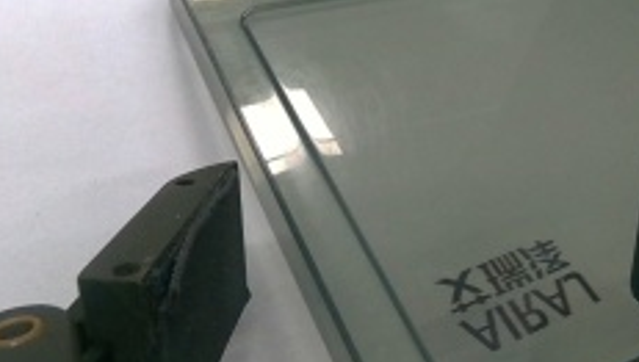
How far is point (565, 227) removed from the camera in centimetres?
11.5

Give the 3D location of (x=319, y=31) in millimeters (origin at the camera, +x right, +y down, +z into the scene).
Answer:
(0, -37, 151)

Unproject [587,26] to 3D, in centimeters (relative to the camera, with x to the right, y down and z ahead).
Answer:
(7.7, -4.5, 16.7)

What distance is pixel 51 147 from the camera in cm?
12.6

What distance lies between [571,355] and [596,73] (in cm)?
9.0

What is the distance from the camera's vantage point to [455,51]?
0.503 feet

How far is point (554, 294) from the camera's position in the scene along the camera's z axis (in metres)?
0.103

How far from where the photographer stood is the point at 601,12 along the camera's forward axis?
171mm

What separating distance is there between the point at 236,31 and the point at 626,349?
0.109 metres

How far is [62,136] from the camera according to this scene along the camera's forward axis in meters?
0.128

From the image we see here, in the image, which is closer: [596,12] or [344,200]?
[344,200]

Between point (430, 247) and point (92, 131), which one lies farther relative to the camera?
point (92, 131)

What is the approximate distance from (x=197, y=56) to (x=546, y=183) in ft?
0.272

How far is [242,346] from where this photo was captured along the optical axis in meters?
0.109

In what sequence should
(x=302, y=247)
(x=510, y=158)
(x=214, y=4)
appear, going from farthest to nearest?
(x=214, y=4), (x=510, y=158), (x=302, y=247)

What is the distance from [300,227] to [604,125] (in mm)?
85

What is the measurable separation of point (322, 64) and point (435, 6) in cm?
4.4

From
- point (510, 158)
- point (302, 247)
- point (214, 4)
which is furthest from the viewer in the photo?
point (214, 4)

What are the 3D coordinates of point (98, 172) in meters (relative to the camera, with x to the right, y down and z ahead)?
(-0.044, -0.002, 0.125)

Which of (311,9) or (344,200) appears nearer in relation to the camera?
(344,200)

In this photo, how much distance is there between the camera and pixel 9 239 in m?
0.115

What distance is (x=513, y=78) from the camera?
15.1cm

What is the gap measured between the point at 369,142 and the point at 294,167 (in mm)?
18
